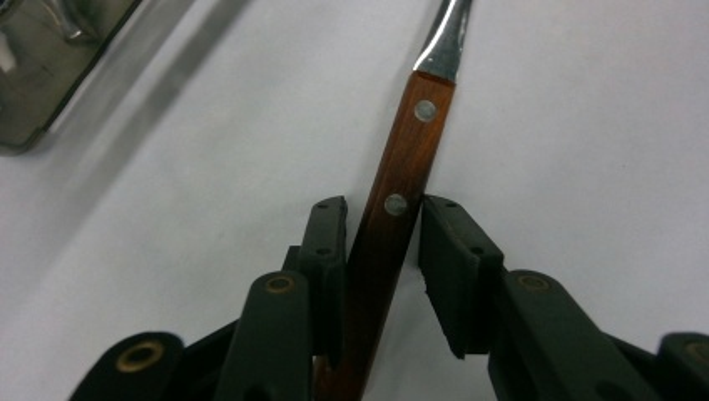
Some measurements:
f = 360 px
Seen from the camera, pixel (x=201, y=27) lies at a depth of 10.8 centimeters.
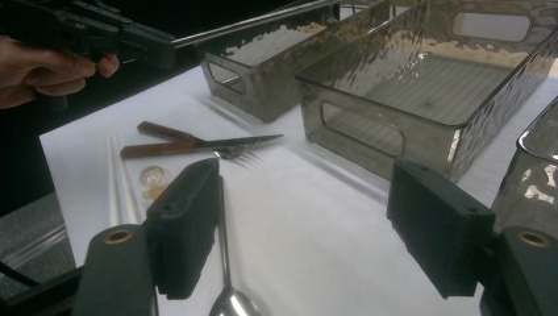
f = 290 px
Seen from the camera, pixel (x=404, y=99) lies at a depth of 34.0 centimeters.
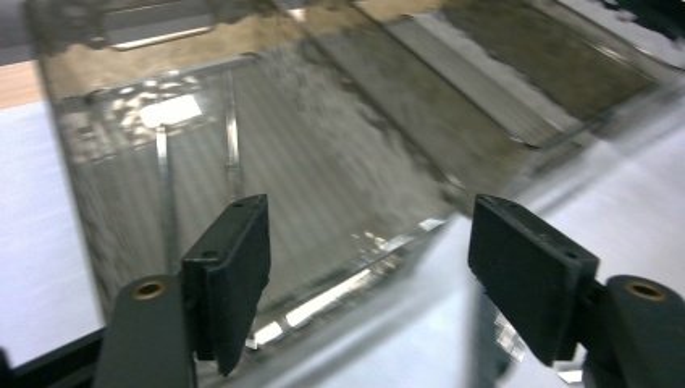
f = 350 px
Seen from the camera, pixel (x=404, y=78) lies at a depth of 25.2 centimeters.
